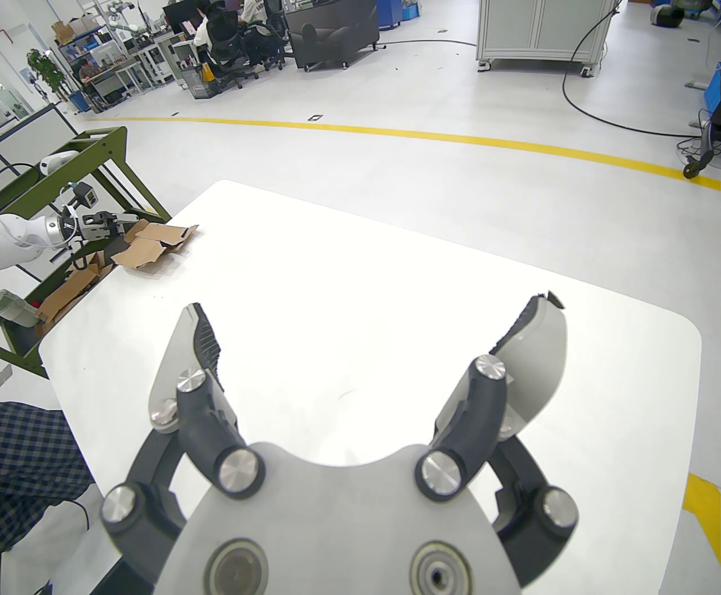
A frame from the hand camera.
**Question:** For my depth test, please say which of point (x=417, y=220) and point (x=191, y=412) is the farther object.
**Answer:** Point (x=417, y=220).

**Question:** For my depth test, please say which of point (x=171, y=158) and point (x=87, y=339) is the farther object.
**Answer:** Point (x=171, y=158).

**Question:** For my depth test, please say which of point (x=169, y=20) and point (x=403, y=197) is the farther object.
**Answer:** Point (x=169, y=20).

